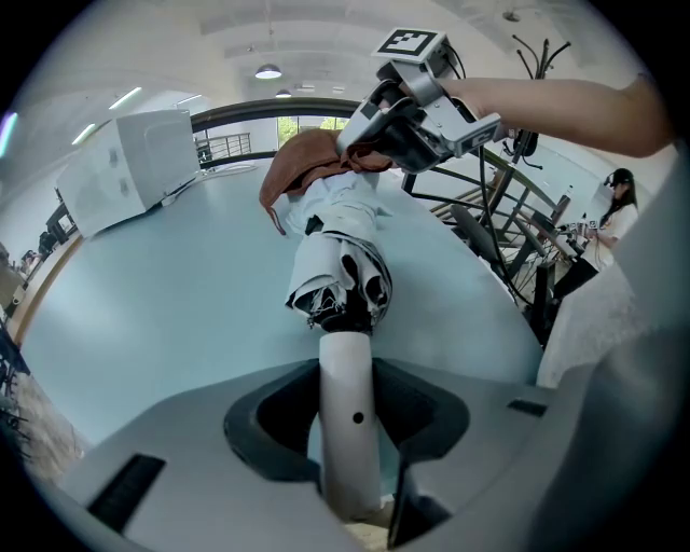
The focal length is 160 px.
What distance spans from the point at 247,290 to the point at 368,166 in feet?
0.621

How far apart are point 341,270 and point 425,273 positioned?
0.476ft

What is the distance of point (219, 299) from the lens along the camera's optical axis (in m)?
0.136

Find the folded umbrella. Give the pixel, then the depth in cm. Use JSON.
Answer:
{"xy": [335, 263], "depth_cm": 9.8}

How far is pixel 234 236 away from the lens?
8.03 inches

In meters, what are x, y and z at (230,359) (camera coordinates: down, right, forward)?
(0.063, -0.087, 0.102)

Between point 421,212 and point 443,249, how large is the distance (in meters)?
0.141

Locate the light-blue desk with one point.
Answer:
(141, 291)

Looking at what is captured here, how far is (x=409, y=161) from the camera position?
0.170m

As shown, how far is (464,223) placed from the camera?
516mm

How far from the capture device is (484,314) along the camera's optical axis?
0.161m

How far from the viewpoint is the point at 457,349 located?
0.421ft

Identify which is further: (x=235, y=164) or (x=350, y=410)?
(x=235, y=164)

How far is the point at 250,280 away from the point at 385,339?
5.62 inches

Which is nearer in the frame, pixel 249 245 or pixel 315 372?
pixel 315 372

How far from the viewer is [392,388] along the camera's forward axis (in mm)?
70

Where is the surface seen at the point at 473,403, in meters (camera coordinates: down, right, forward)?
(0.105, 0.108, 0.093)

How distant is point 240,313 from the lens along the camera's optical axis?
5.12 inches

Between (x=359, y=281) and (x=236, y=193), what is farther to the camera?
(x=236, y=193)
